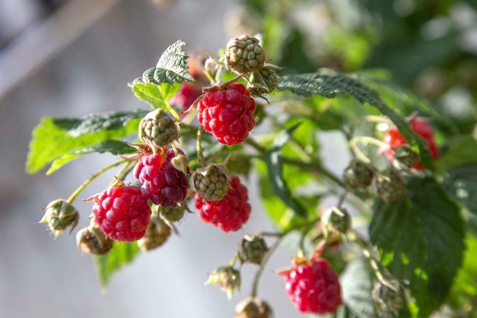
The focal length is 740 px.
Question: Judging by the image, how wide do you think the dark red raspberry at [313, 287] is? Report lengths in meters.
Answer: 0.018m

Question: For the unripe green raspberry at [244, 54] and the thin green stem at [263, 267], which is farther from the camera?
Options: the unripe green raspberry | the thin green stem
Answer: the thin green stem

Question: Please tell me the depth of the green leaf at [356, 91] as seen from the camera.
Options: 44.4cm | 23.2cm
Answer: 23.2cm

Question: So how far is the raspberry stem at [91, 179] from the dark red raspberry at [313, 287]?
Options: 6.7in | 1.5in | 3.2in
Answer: 3.2in

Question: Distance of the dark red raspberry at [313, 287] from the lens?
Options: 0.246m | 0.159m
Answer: 0.246m

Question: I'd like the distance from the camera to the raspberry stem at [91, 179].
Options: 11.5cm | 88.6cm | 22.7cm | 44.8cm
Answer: 22.7cm

